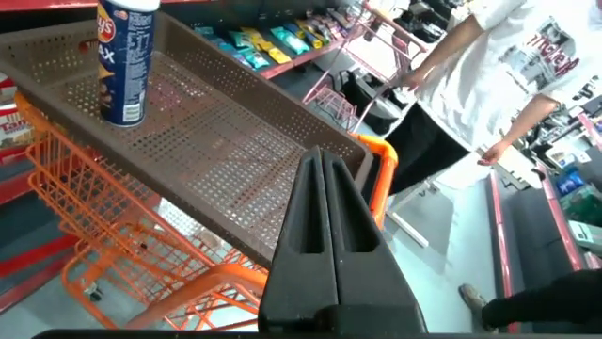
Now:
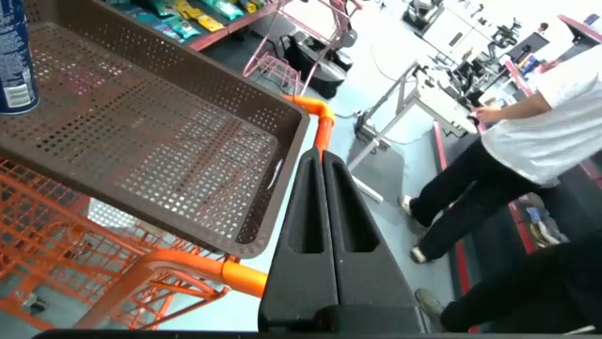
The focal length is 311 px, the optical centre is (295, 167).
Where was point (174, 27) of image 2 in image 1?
[247, 58]
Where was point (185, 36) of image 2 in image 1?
[256, 66]
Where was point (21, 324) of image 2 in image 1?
[81, 309]
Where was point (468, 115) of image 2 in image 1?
[533, 168]
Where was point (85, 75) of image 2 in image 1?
[178, 96]
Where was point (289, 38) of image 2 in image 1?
[348, 73]
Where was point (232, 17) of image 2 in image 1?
[299, 51]
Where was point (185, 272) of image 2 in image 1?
[246, 286]
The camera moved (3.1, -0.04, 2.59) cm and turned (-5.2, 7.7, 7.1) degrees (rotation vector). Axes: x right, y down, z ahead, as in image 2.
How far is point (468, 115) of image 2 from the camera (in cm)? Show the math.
In image 1: (533, 168)
Lens distortion: small
With the camera's turn undone = (533, 168) rotated by (5.2, -7.7, -7.1) degrees = (471, 116)
Shift in x = 471 - 468 = 3 px, too small to triangulate
Depth by eye ≈ 156.2 cm
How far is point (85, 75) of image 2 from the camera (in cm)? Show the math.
In image 1: (178, 96)
Lens distortion: small
With the camera's turn undone = (178, 96) rotated by (5.2, -7.7, -7.1) degrees = (113, 79)
Shift in x = 113 - 85 = 28 px
Pixels from centre = 113 - 295 = -182 px
Depth = (focal length × move right - pixels from centre × move ahead) / shift = (311 × 3.1 - (-182) × 2.59) / 28 = (964.1 - (-471.38)) / 28 = 1435.48 / 28 = 51.3 cm
